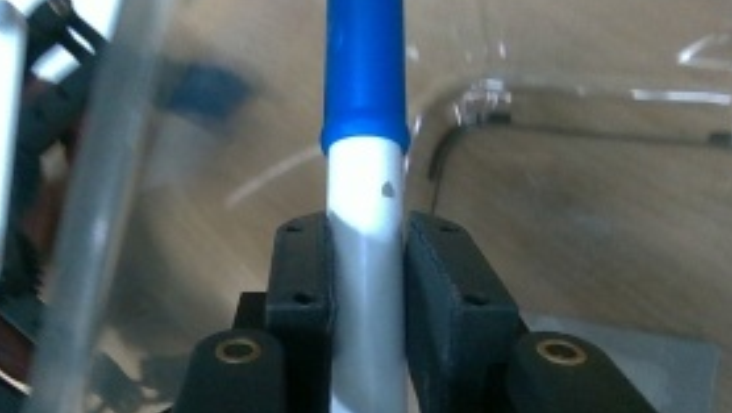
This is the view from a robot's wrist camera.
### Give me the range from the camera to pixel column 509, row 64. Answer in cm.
The camera is 20.2 cm from pixel column 509, row 64.

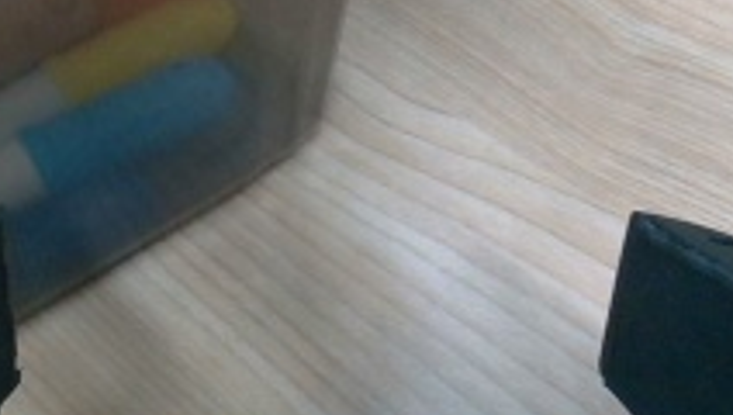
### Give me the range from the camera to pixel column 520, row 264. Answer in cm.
The camera is 15.9 cm from pixel column 520, row 264.

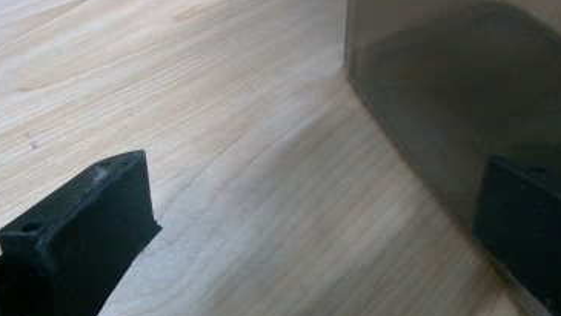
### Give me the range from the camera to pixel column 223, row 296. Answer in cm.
The camera is 12.6 cm from pixel column 223, row 296.

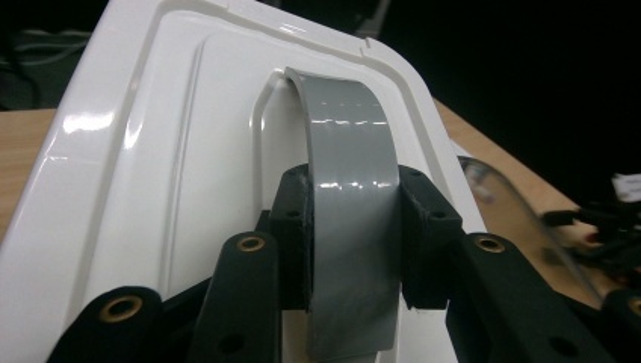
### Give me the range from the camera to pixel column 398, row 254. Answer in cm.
The camera is 9.1 cm from pixel column 398, row 254.

